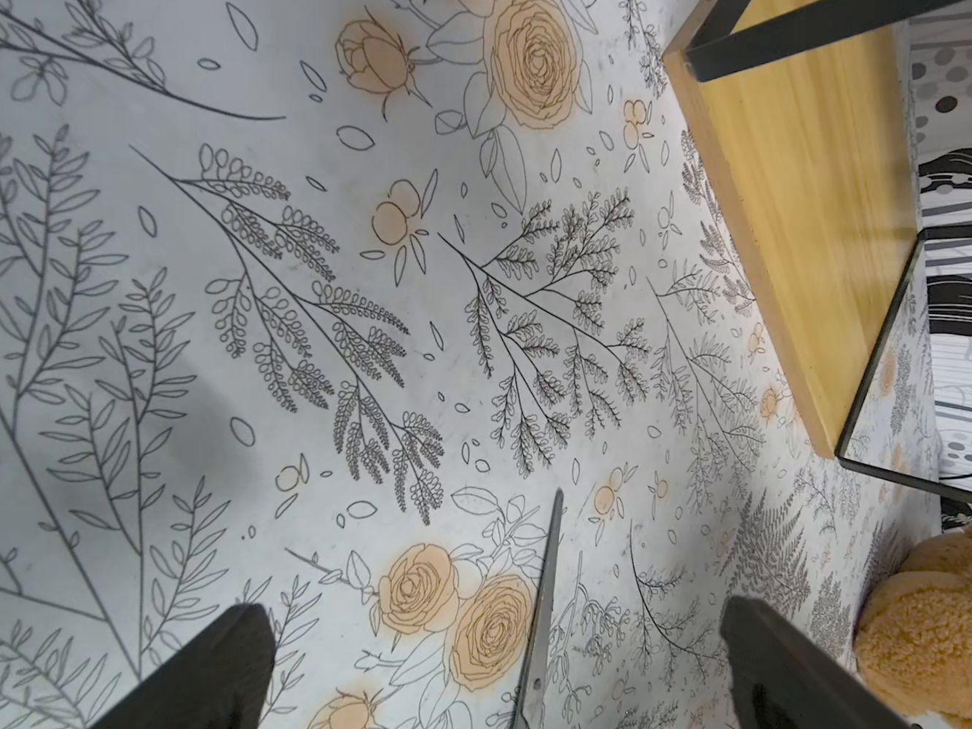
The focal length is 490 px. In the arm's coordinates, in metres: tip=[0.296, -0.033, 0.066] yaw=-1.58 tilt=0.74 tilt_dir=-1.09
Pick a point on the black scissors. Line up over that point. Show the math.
Black scissors: pixel (530, 727)
Where the gripper would land: (363, 511)
Gap right in the picture: about 0.064 m
Gap up in the picture: about -0.103 m
Picture right, in the arm's axes = (cos(yaw), sin(yaw)) = (cos(-1.58), sin(-1.58)) = (-0.009, -1.000)
Picture up, in the arm's axes = (-sin(yaw), cos(yaw)) = (1.000, -0.009)
Move = gap right * picture right + gap up * picture up = 0.064 * (-0.009, -1.000) + (-0.103) * (1.000, -0.009) = (-0.104, -0.063) m
Goal = tip + move = (0.296, -0.033) + (-0.104, -0.063) = (0.192, -0.096) m
Length of the move = sqrt((-0.104)^2 + (-0.063)^2) = 0.122 m
Lined up already (within 0.02 m)? 0.122 >= 0.02, so no
